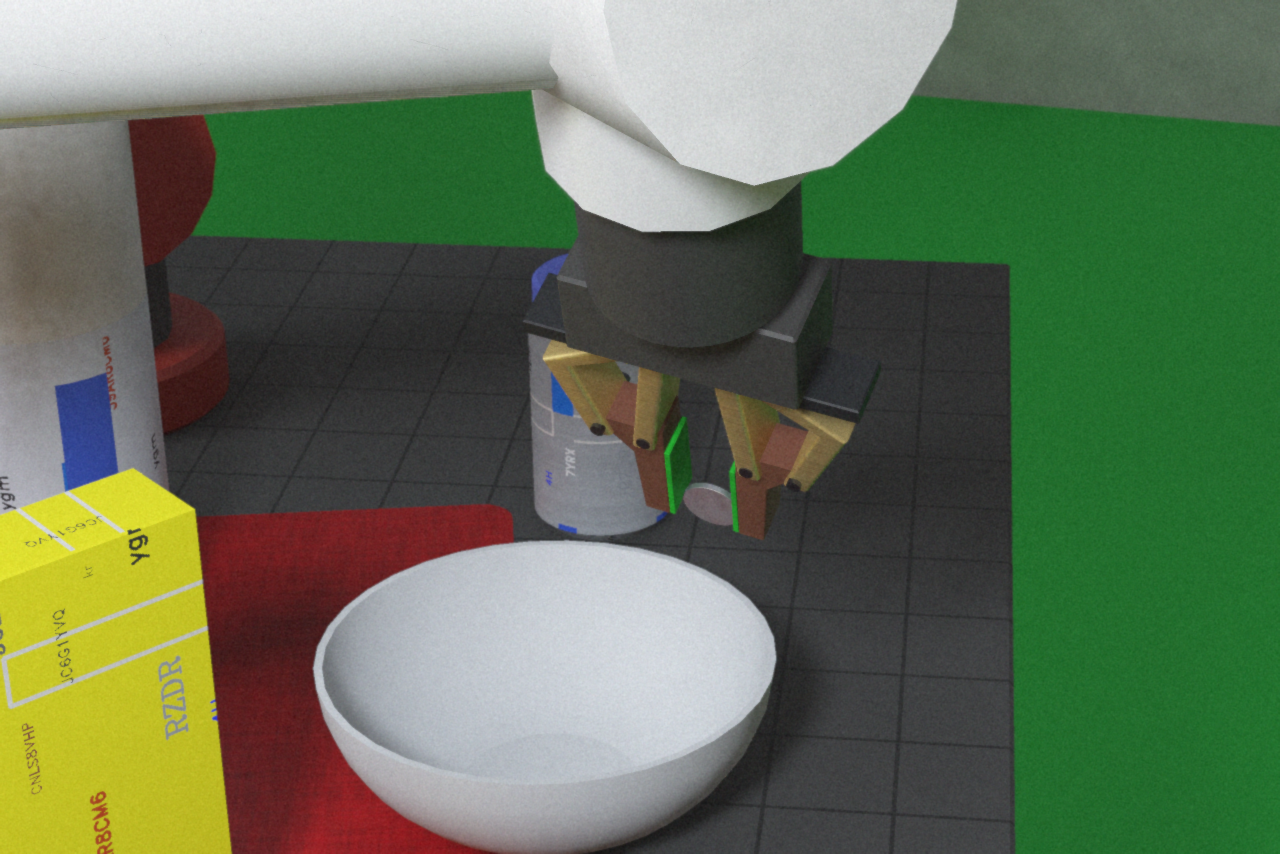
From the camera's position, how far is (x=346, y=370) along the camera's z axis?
128.8 centimetres

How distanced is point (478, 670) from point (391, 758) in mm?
131

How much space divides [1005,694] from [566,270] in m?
0.379

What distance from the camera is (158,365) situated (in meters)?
1.213

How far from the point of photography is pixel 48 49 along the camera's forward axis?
517mm

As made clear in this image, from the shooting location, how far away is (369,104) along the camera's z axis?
445.0cm

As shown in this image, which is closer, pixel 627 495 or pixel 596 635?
pixel 596 635

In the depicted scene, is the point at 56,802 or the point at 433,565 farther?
the point at 433,565

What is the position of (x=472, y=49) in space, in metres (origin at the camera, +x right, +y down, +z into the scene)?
(-0.037, -0.083, 0.554)

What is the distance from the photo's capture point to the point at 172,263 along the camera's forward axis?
1418mm

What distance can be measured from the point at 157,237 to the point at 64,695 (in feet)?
1.502

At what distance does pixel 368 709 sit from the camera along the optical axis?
950mm

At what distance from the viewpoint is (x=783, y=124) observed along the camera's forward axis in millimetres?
568

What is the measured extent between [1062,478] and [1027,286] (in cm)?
60.4

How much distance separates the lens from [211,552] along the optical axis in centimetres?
111.8

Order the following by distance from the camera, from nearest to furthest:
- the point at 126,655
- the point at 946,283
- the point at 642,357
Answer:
the point at 642,357, the point at 126,655, the point at 946,283

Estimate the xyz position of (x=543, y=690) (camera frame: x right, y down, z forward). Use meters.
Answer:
(-0.038, 0.104, 0.991)
